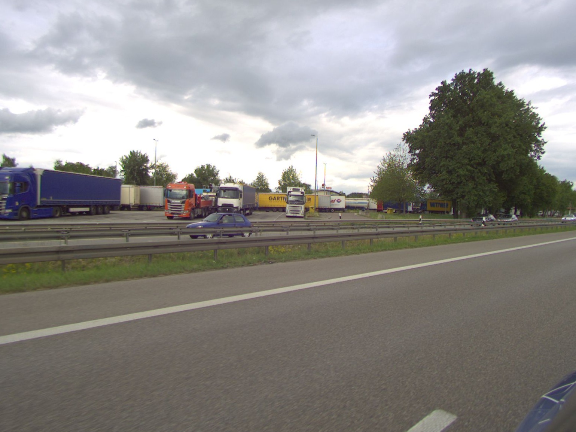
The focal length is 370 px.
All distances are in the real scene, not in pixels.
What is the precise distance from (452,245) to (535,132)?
52.4 m

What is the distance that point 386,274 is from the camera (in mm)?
9350

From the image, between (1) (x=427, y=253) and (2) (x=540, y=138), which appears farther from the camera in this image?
(2) (x=540, y=138)

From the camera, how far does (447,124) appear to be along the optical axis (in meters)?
59.5

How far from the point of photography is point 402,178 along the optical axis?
67.8 metres

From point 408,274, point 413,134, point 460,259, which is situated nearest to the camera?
point 408,274

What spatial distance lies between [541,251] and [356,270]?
32.8 ft

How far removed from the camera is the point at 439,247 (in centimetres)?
1685

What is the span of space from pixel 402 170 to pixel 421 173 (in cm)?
335

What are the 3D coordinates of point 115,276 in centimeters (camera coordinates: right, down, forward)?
(-371, 125, 769)

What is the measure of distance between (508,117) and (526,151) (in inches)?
394

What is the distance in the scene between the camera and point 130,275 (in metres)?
7.91

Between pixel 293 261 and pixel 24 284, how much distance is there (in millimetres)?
6848

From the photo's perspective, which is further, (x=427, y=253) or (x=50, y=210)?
(x=50, y=210)

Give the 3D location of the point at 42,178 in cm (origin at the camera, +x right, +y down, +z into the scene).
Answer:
(-1986, -288, 2843)

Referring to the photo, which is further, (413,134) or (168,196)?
(413,134)

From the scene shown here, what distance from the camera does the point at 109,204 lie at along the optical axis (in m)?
39.5

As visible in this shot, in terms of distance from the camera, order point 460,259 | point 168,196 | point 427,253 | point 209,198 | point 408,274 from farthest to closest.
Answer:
point 209,198
point 168,196
point 427,253
point 460,259
point 408,274

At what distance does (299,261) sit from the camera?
37.1 ft

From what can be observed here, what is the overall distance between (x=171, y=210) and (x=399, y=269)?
28.4 meters

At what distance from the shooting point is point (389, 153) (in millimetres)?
66772

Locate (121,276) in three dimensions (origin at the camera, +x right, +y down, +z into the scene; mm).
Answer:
(-3618, 1262, 7806)

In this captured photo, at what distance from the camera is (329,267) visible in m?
10.3
